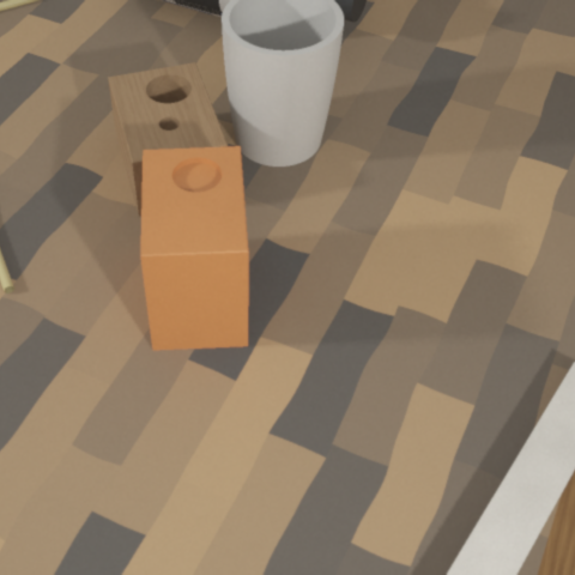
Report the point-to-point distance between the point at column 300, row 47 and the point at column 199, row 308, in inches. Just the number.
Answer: 6.9
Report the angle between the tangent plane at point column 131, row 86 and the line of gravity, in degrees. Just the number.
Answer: 90
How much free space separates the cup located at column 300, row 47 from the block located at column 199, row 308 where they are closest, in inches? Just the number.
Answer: 2.1
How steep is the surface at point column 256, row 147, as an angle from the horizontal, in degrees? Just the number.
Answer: 83
